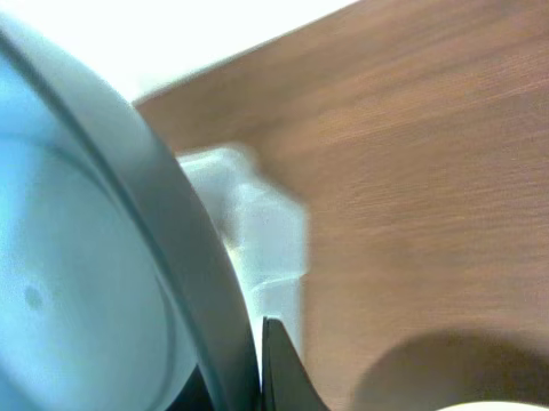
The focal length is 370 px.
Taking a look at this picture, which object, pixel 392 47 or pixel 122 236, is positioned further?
pixel 392 47

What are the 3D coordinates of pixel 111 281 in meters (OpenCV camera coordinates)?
(-0.051, 0.024, 0.111)

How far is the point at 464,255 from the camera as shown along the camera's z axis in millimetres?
309

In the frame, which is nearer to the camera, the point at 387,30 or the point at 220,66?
the point at 387,30

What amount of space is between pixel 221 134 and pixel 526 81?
11.91 inches

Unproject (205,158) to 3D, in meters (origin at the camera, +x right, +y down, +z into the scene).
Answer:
(-0.087, -0.059, 0.460)

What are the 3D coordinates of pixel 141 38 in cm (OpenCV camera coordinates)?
(-16.0, -20.1, 42.9)

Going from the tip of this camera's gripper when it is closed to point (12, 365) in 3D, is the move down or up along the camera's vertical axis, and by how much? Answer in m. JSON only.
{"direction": "down", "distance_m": 0.026}

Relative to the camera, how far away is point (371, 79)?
37.1 centimetres

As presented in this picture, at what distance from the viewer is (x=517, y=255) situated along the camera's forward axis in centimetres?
29.2

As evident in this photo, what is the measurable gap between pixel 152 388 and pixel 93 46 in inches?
17.58

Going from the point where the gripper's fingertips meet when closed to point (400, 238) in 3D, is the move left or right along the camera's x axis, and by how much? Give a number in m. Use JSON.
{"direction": "right", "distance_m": 0.118}

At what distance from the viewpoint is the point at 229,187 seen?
1.409ft

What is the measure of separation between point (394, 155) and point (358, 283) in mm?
121

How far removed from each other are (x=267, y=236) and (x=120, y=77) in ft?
1.040

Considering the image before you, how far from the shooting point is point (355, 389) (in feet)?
1.089

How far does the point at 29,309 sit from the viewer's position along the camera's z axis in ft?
0.404

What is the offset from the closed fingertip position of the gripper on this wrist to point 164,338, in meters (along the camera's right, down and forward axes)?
(-0.025, 0.006, 0.016)

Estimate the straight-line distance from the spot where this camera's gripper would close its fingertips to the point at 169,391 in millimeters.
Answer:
40

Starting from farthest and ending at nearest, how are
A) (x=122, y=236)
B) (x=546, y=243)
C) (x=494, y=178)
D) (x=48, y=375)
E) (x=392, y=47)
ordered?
1. (x=392, y=47)
2. (x=494, y=178)
3. (x=546, y=243)
4. (x=48, y=375)
5. (x=122, y=236)

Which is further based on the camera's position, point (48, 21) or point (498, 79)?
point (48, 21)

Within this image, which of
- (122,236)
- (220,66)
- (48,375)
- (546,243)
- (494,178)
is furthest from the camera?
(220,66)

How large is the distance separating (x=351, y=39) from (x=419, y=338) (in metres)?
0.292

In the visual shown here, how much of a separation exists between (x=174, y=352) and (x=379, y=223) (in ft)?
0.877

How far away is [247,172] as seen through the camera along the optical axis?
0.426 metres

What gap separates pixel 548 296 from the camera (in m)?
0.280

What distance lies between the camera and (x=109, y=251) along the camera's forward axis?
0.353 feet
